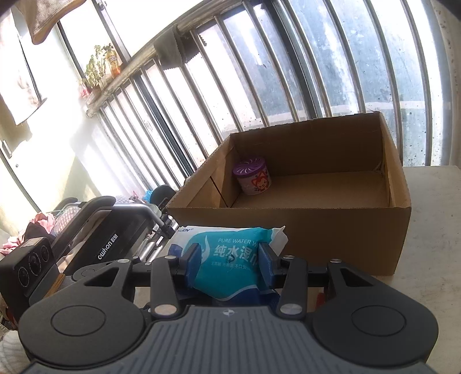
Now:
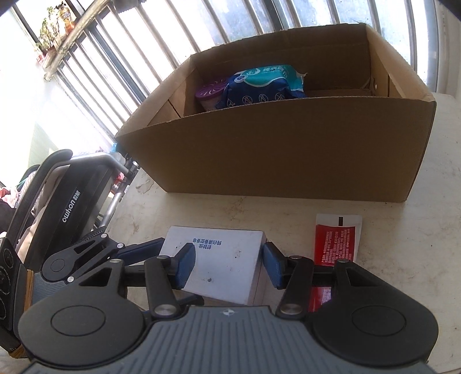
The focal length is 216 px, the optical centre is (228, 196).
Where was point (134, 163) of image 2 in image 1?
[169, 217]
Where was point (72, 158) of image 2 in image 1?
[114, 205]
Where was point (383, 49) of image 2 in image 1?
[389, 143]
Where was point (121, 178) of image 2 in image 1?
[156, 229]
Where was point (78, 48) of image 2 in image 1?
[122, 93]
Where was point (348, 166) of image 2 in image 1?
[346, 251]
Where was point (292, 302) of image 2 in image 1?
on the gripper
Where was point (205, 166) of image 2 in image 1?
hidden
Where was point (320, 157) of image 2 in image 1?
[325, 245]
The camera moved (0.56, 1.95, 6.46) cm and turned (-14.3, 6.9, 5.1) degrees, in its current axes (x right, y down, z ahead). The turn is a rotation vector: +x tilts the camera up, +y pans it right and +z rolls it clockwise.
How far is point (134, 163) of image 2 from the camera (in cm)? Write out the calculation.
Same point in image 1: (169, 217)
Lens distortion: too large to triangulate
Estimated depth: about 61.2 cm
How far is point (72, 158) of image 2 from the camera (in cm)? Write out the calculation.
Same point in image 1: (114, 205)
Lens distortion: too large to triangulate
Estimated depth: about 41.4 cm
